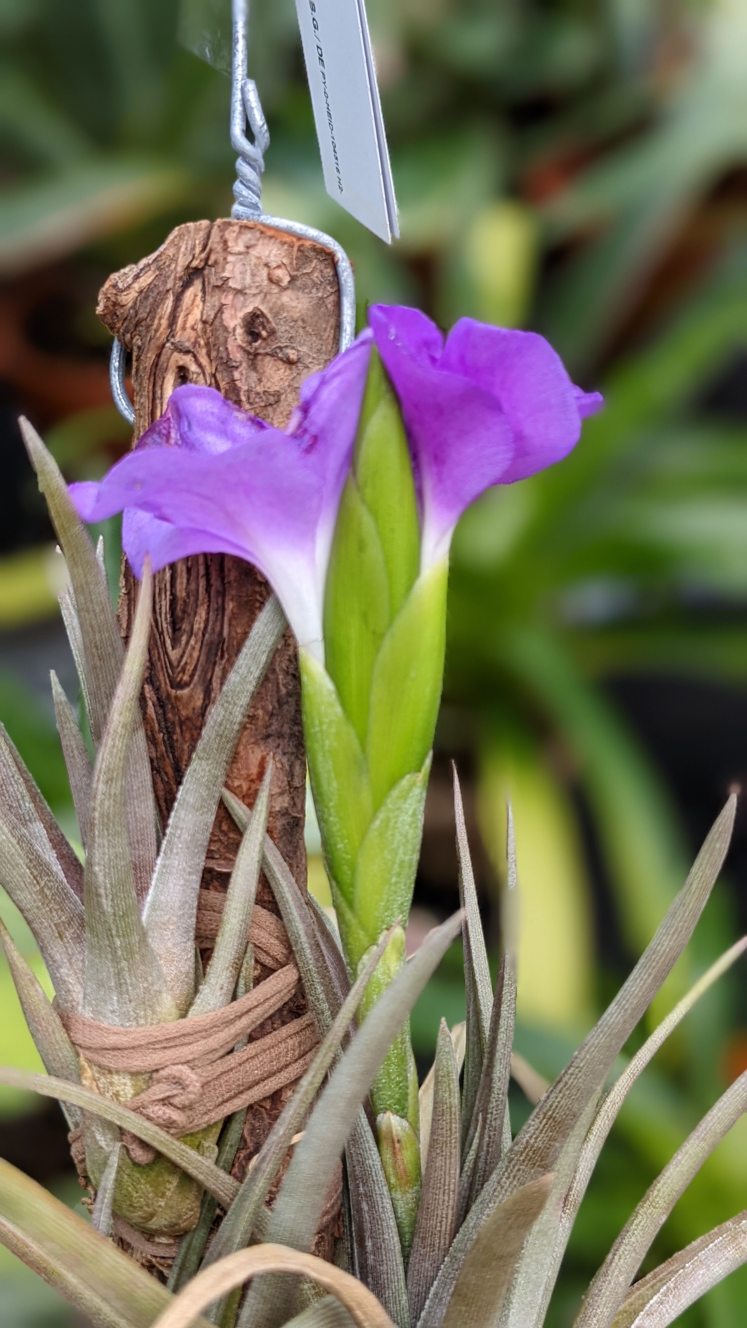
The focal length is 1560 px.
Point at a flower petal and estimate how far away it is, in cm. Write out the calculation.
Pixel: (440, 424)
Edge pixels: (405, 310), (445, 551)
Size in the image = √((445 - 405)² + (551 - 310)²) = 244 px
Actual size ≈ 2.7 cm
Distance = focal length × actual size / size in the image = 1560 × 2.7 / 244 = 17.3 cm
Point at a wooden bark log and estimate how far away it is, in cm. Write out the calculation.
Pixel: (218, 599)
Edge pixels: (218, 221), (238, 1170)
Size in the image = √((238 - 218)² + (1170 - 221)²) = 949 px
Actual size ≈ 11.4 cm
Distance = focal length × actual size / size in the image = 1560 × 11.4 / 949 = 18.7 cm
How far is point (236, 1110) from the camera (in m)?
0.180
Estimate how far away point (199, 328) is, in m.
0.187
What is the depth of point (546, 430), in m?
0.175
